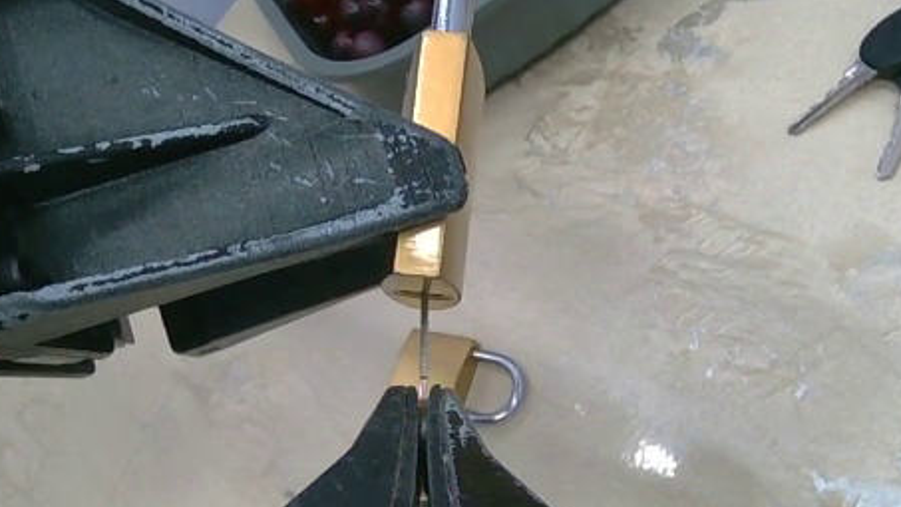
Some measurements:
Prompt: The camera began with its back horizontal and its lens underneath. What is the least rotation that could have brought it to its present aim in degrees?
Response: 41

